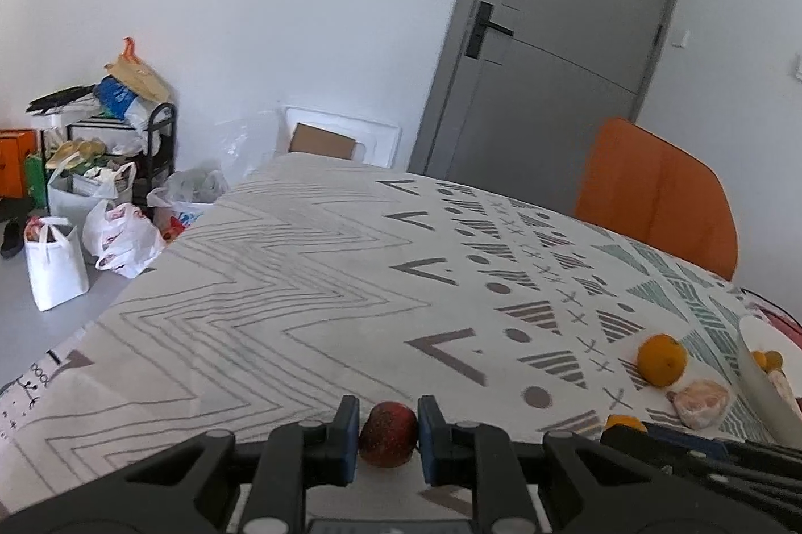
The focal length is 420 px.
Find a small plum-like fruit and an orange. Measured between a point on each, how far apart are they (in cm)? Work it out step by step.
Small plum-like fruit: at (389, 435), depth ≈ 12.7 cm
Orange: at (661, 355), depth ≈ 24.4 cm
Gap in the image plane ≈ 18.4 cm
Depth gap = 24.4 − 12.7 = 11.7 cm
Total distance = √(gap in the image plane² + depth gap²) = √(18.4² + 11.7²) = 21.8 cm
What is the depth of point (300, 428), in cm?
10.1
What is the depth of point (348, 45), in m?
1.351
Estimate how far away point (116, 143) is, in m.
1.336
